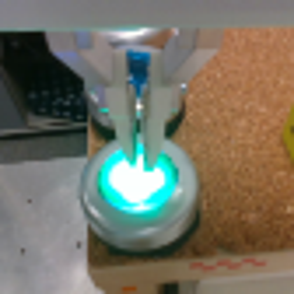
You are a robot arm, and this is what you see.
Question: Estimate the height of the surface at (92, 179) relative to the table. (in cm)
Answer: 3.6 cm

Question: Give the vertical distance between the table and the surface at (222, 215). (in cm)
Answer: 0.0 cm

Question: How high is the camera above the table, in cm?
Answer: 20.6 cm

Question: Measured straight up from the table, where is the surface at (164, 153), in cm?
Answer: 3.7 cm

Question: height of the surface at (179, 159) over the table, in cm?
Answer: 3.5 cm

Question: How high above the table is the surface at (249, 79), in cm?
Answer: 0.0 cm

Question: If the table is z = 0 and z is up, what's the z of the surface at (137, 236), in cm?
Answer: 2.8 cm

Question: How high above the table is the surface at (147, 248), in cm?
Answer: 1.6 cm

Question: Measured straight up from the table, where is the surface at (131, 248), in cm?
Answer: 1.6 cm

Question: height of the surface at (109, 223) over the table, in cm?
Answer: 3.2 cm

